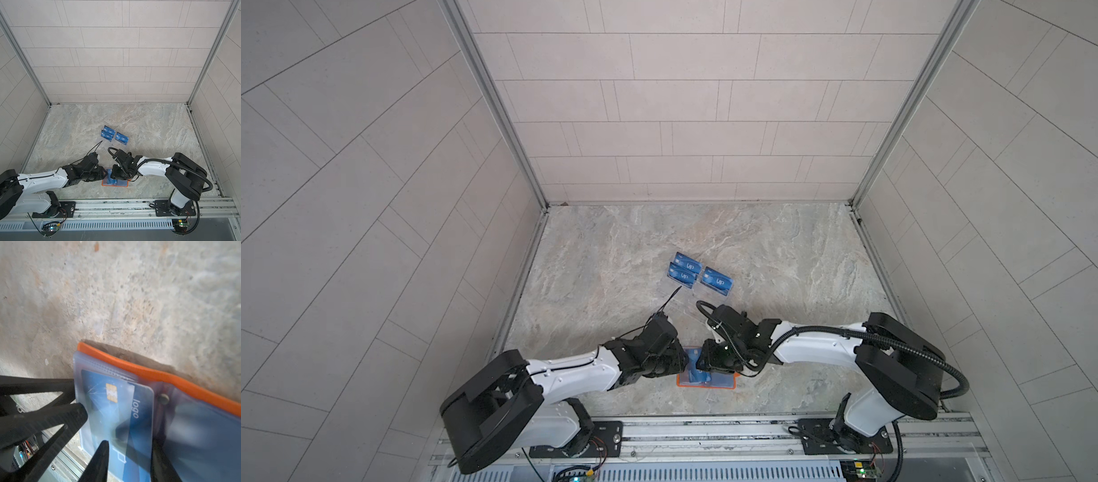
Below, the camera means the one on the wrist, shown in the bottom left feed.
Q1. Identify whether the end effector should move up or down in the wrist image to point at the blue credit card seen at (x=120, y=407).
A1. Up.

Q2. Compute the depth of the blue credit card seen at (x=120, y=407) in camera coordinates.
A2. Around 9 centimeters.

